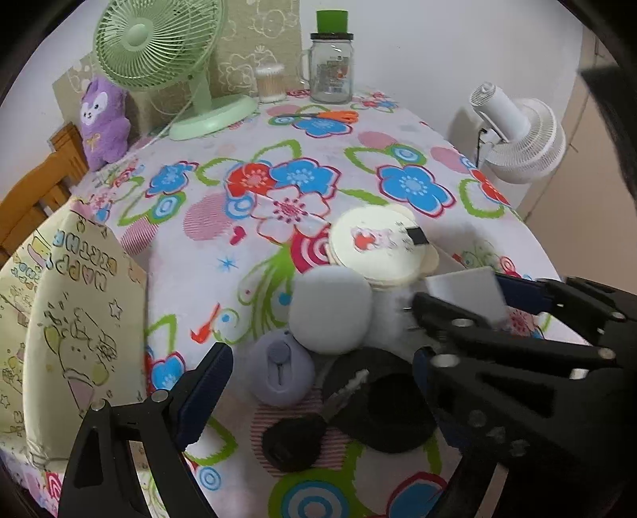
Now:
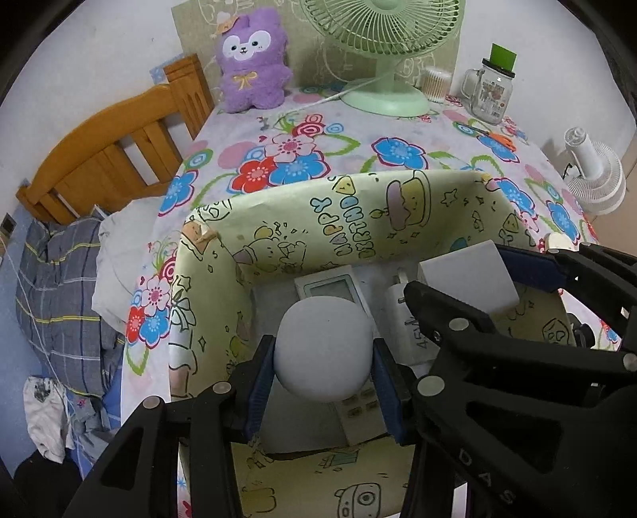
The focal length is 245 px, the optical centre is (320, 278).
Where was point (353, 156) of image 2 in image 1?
[131, 197]
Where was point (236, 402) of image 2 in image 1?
on the gripper
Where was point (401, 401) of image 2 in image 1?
on the gripper
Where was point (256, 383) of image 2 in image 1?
on the gripper
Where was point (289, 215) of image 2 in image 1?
[12, 280]
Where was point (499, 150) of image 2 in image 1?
[320, 127]
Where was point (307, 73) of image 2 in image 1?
[155, 115]
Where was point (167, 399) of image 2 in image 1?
[23, 403]
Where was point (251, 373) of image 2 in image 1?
on the gripper
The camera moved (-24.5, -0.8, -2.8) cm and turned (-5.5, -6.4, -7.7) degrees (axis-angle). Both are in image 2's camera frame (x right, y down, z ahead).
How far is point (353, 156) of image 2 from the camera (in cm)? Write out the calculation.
Match in image 1: (131, 197)
Lens distortion: too large to triangulate
Depth by eye ≈ 27.6 cm
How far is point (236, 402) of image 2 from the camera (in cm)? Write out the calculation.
Match in image 1: it moves with the camera, so can't triangulate
Depth by eye ≈ 7.0 cm
